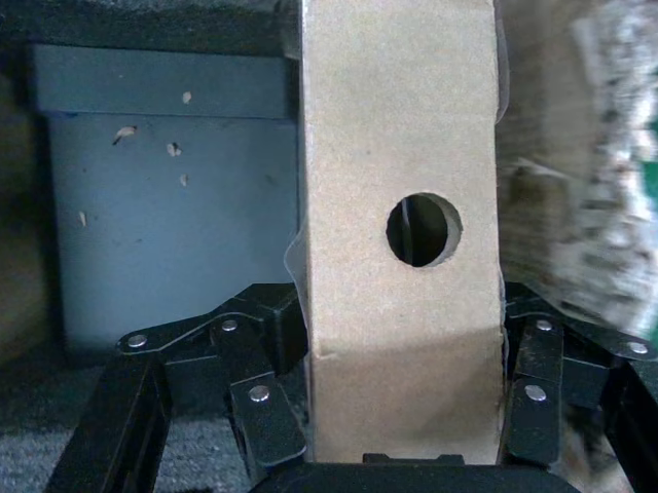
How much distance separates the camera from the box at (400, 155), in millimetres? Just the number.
116

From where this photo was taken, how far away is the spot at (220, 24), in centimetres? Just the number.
26.0

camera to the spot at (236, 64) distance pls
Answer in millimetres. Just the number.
307

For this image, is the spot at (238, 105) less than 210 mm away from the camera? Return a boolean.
false

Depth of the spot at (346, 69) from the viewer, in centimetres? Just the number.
11.4

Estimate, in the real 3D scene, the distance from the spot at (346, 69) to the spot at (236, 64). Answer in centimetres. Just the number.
21.8

